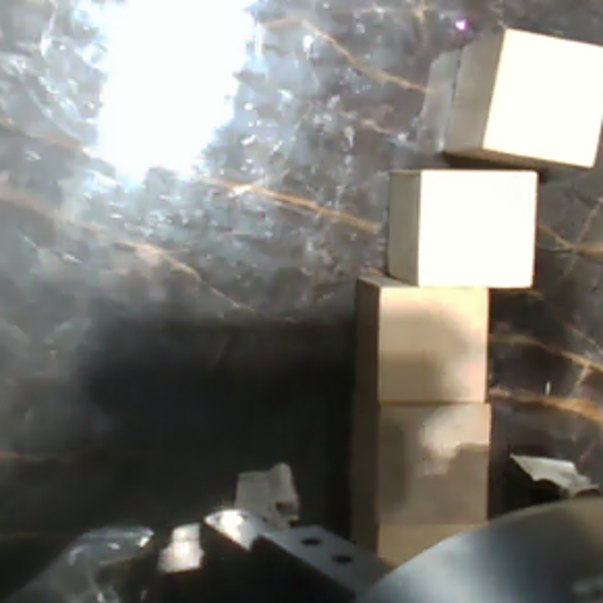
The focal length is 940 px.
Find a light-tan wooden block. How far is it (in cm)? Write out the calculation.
Position in the image: (535, 77)
Opposite edges: (517, 161), (541, 35)
Apparent size = sqrt((541 - 517)^2 + (161 - 35)^2) = 128 px
Physical size ≈ 3.2 cm
Depth = focal length * physical size / apparent size = 940 * 3.2 / 128 = 23.5 cm
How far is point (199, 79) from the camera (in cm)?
25.7
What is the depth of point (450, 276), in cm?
23.7
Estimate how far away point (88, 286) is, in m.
0.258
